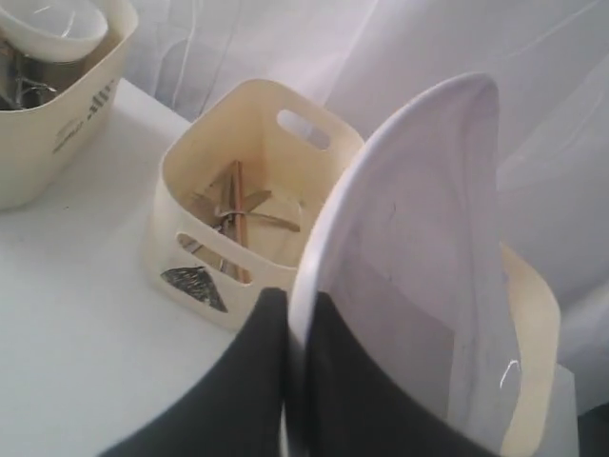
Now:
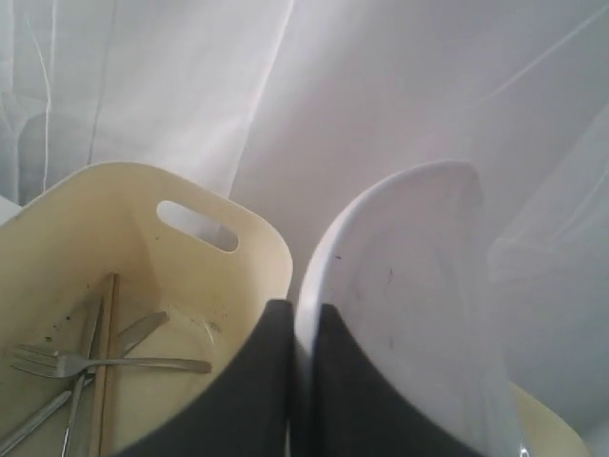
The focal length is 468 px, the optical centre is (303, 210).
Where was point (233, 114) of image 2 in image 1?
[333, 53]
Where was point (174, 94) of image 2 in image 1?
[290, 34]
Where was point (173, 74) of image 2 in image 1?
[292, 19]
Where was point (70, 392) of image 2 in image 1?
[221, 226]
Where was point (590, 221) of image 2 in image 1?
[580, 152]
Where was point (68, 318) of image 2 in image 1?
[211, 186]
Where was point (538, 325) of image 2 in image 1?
[534, 230]
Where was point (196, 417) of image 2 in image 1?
on the gripper
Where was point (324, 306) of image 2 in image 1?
on the gripper
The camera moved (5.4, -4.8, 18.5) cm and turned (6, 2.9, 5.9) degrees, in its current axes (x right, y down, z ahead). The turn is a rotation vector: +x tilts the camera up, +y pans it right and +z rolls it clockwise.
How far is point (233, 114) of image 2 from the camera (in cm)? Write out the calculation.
In image 1: (333, 53)
Lens distortion: small
With the camera's turn undone = (333, 53) rotated by (-6, -2.9, -5.9) degrees = (295, 105)
Parallax in x = 295 - 233 = 62 px
Pixels from centre = 295 - 303 = -8 px
Depth = (focal length * move right - pixels from centre * move ahead) / parallax = (468 * 5.4 - (-8) * 18.5) / 62 = (2527.2 - (-148)) / 62 = 2675.2 / 62 = 43.1 cm
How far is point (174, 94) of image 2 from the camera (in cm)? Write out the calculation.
In image 1: (290, 34)
Lens distortion: small
With the camera's turn undone = (290, 34) rotated by (-6, -2.9, -5.9) degrees = (252, 91)
Parallax in x = 252 - 174 = 78 px
Pixels from centre = 252 - 303 = -51 px
Depth = (focal length * move right - pixels from centre * move ahead) / parallax = (468 * 5.4 - (-51) * 18.5) / 78 = (2527.2 - (-943.5)) / 78 = 3470.7 / 78 = 44.5 cm
